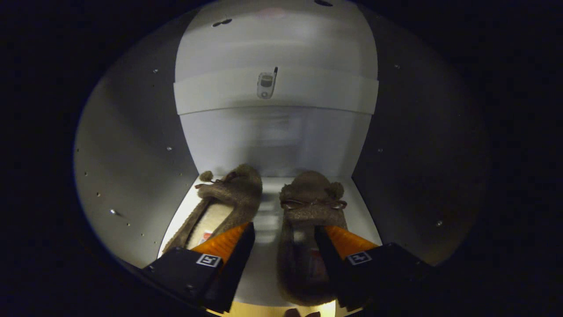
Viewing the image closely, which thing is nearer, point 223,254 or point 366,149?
point 223,254

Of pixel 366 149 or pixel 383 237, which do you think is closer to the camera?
pixel 383 237

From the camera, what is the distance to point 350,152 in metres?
0.288

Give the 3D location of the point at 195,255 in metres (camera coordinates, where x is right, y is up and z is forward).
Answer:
(-0.058, -0.068, 0.062)

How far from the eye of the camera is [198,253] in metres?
0.065

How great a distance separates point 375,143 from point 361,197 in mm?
140

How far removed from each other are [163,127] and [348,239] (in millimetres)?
313

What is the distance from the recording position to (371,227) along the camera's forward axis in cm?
21.8

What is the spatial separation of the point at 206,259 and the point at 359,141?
1.047ft

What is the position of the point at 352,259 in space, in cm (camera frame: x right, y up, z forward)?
(4.1, -6.6, 6.1)

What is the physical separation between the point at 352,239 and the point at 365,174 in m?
0.219

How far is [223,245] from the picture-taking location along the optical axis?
0.088 m

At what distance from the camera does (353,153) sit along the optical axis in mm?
291

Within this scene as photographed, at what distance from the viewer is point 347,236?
0.327ft

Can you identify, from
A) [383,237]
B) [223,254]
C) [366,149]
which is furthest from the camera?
[366,149]

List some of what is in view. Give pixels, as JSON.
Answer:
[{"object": "cabinet", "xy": [132, 167]}]

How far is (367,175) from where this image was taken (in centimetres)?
26.9

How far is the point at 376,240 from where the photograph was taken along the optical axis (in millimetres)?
190
